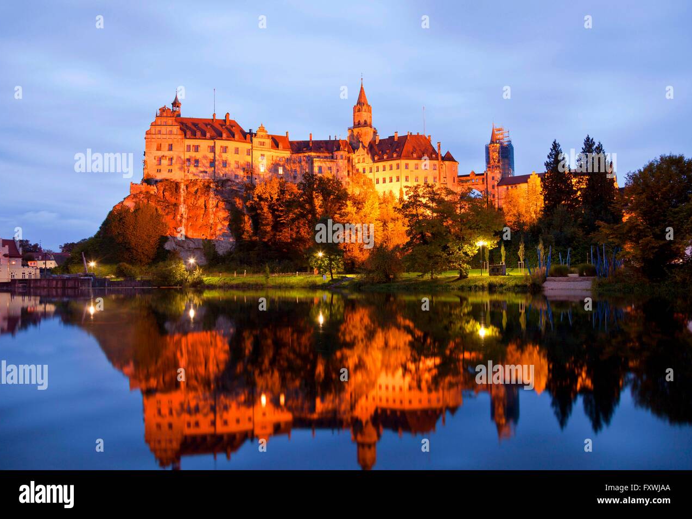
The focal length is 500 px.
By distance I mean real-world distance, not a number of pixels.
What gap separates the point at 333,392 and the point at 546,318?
13.8 m

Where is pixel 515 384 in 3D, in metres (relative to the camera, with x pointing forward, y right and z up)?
(8.84, 2.96, -2.19)

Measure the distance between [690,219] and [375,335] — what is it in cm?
2570

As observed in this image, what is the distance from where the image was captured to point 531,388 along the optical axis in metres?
8.48

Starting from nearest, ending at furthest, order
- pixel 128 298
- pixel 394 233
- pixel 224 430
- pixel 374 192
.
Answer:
pixel 224 430 < pixel 128 298 < pixel 394 233 < pixel 374 192

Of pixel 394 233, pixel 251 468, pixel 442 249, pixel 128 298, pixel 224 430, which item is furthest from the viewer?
pixel 394 233

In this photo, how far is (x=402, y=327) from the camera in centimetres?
1721

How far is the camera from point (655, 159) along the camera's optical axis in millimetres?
36528

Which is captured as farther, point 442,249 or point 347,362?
point 442,249

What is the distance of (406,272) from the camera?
57.1 meters

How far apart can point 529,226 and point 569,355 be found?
61.9 meters

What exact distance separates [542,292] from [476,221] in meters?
10.6

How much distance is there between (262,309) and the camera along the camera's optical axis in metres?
27.1

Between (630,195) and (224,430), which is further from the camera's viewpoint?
(630,195)

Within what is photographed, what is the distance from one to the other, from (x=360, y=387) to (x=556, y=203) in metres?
69.4

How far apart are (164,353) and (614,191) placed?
2614 inches

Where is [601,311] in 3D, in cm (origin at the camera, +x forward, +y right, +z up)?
(2219, 1120, -230)

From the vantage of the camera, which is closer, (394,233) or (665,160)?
(665,160)

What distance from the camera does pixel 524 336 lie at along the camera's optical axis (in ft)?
47.7

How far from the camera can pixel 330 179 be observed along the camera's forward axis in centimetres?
7806
